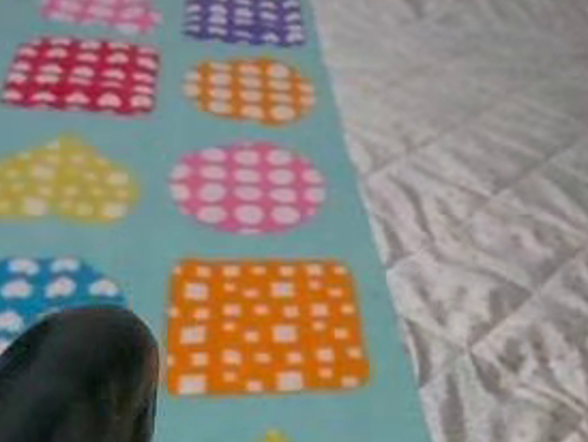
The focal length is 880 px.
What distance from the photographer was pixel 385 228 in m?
0.70

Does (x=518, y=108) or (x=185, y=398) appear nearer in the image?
(x=185, y=398)

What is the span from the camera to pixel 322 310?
616 mm

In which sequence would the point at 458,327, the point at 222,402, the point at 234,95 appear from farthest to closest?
the point at 234,95 > the point at 458,327 > the point at 222,402

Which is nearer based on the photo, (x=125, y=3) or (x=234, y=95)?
(x=234, y=95)

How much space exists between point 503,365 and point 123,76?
1.553 ft

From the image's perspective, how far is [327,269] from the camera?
25.84 inches

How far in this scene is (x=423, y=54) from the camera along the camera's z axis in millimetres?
986

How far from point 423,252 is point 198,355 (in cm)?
21.0

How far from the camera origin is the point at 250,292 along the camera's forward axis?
24.61 inches

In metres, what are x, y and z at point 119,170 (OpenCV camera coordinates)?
(-0.140, -0.039, 0.737)

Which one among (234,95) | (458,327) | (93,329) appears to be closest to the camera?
(93,329)

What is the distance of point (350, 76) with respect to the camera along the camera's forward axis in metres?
0.93

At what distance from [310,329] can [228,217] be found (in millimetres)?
140

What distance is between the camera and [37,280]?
616 mm

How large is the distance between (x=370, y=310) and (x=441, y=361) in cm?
6.7

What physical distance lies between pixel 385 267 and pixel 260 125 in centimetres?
22.2

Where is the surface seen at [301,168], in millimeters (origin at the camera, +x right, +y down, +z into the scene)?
(9, -44, 766)

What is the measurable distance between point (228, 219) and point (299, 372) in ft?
0.58

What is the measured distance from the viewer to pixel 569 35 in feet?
3.56

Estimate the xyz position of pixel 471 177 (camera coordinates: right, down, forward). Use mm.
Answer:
(161, -39, 783)

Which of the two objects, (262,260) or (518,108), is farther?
(518,108)

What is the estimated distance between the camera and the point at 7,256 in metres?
0.64
